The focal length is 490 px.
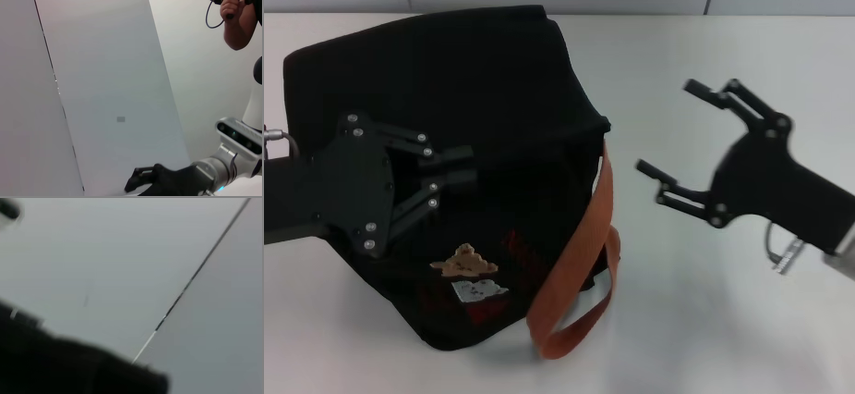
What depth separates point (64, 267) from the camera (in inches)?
32.85

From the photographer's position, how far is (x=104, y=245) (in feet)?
2.77

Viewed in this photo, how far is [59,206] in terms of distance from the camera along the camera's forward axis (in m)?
0.84

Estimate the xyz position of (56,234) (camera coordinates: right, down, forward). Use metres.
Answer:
(-0.127, -0.104, 0.835)

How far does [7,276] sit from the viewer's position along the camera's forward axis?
0.81 meters

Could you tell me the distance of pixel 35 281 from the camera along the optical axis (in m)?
0.82

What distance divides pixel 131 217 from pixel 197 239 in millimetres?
119

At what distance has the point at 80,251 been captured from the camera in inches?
33.13

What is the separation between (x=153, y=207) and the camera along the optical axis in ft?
2.79

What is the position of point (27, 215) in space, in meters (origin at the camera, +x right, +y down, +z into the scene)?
(-0.171, -0.133, 0.818)

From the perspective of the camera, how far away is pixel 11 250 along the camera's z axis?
31.86 inches

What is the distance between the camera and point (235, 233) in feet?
2.71

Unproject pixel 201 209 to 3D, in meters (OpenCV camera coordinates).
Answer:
(0.119, -0.145, 0.849)
